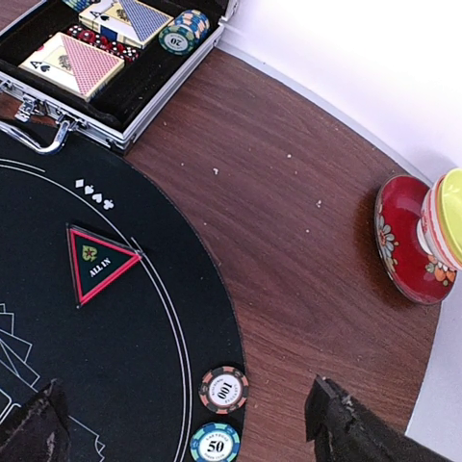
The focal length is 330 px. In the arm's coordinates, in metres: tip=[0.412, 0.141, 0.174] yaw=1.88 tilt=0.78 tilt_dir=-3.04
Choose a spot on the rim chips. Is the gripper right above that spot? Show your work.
Rim chips: pixel (222, 390)
Where the gripper would land: (151, 366)
Error right in the picture: about 0.057 m
Error up in the picture: about -0.020 m
Picture right, in the arm's axes = (cos(yaw), sin(yaw)) = (cos(1.88), sin(1.88)) = (-0.304, 0.953)
Picture up, in the arm's axes = (-sin(yaw), cos(yaw)) = (-0.953, -0.304)
Move = error right * picture right + error up * picture up = 0.057 * (-0.304, 0.953) + (-0.020) * (-0.953, -0.304) = (0.002, 0.060) m
Target = tip + move = (0.412, 0.141) + (0.002, 0.060) = (0.414, 0.201) m
Length of the move = sqrt(0.002^2 + 0.060^2) = 0.060 m
Lined up (within 0.02 m)? 0.060 >= 0.02, so no
